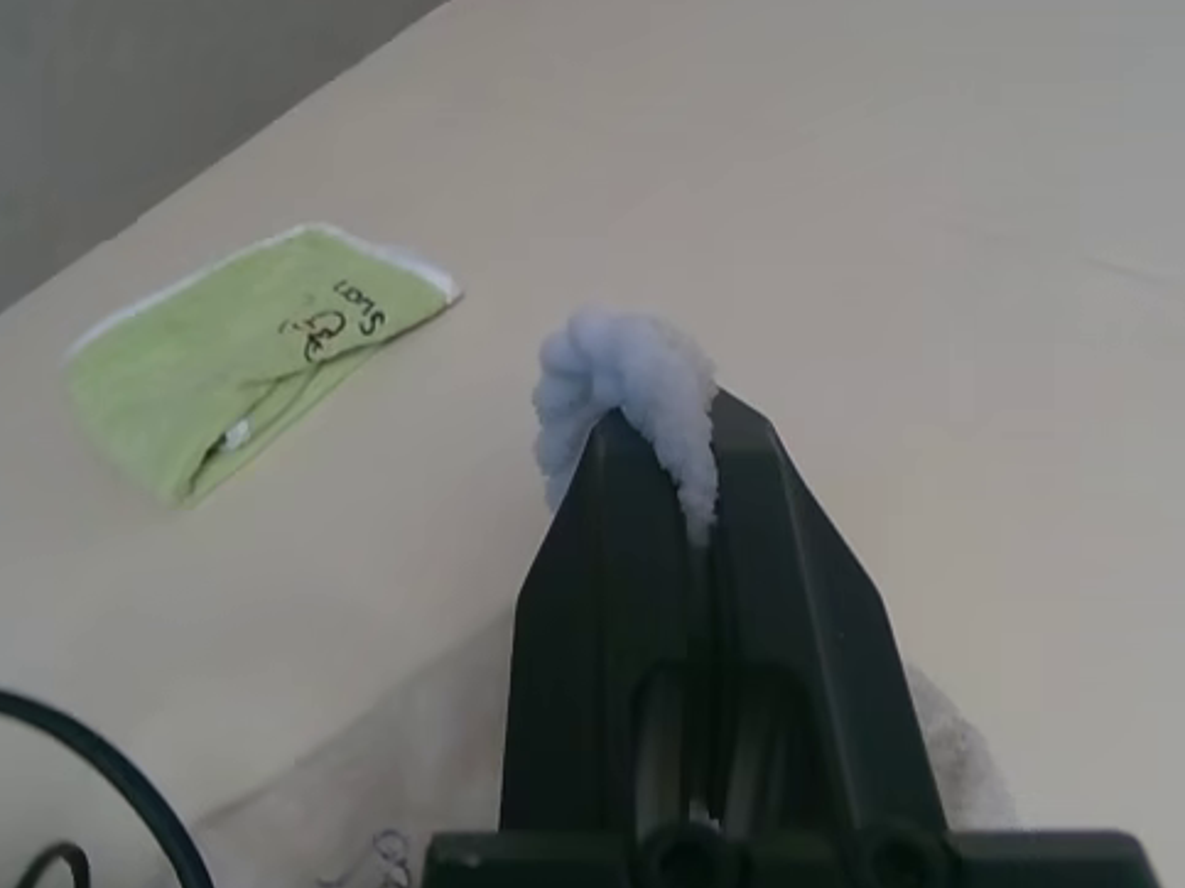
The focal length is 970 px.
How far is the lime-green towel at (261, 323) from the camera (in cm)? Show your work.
Actual size ≈ 16.6 cm
Edges: (101, 448), (365, 243)
Apparent size = √((365 - 101)² + (448 - 243)²) = 334 px
Distance = focal length · actual size / apparent size = 970 · 16.6 / 334 = 48.2 cm
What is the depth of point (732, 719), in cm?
8.5
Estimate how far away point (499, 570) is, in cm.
38.3
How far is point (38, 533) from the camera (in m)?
0.478
